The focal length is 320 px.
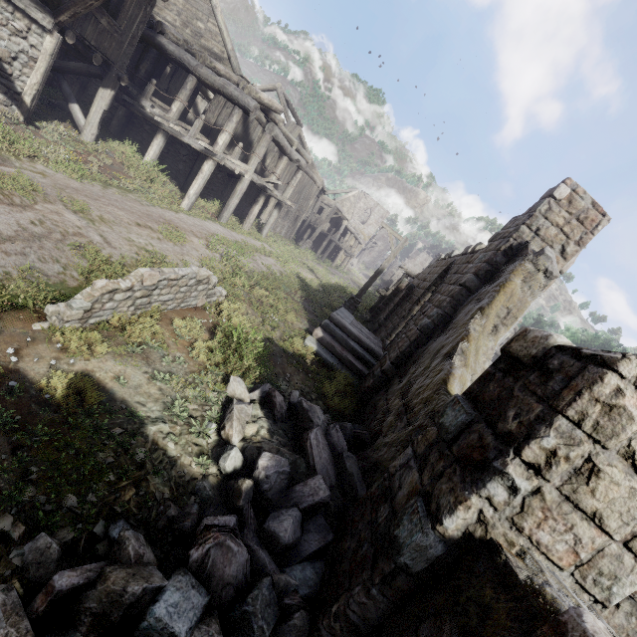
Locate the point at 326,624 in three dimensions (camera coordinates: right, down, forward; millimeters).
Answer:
(77, 2791, 2904)

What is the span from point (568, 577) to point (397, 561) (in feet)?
4.16

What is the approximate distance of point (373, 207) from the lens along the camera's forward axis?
53219 millimetres

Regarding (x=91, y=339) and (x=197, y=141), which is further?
(x=197, y=141)

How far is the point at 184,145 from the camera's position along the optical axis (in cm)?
1491

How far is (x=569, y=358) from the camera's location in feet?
8.30

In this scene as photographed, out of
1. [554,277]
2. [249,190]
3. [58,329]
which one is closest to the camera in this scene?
[58,329]

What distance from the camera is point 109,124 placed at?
15477 mm

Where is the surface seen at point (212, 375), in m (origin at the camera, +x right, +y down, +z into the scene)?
(-1.89, 1.02, 5.68)

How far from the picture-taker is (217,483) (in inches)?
159

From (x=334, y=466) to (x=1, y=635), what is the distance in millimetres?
3595

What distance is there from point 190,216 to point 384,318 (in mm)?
10143

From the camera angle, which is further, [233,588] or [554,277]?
[554,277]

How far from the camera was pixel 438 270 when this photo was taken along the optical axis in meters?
14.0

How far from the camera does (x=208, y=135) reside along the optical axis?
14.5m

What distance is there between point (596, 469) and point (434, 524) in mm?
1231

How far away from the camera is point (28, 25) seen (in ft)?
26.6

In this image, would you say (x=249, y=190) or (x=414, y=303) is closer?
(x=414, y=303)

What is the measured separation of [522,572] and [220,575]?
2440mm

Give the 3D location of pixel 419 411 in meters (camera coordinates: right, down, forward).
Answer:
(1.62, 1.49, 5.11)

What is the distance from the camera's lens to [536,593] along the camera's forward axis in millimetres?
2059

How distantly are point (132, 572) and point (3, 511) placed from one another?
1.24 meters

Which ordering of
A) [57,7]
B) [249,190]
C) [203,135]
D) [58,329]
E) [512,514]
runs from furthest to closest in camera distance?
[249,190] → [203,135] → [57,7] → [58,329] → [512,514]
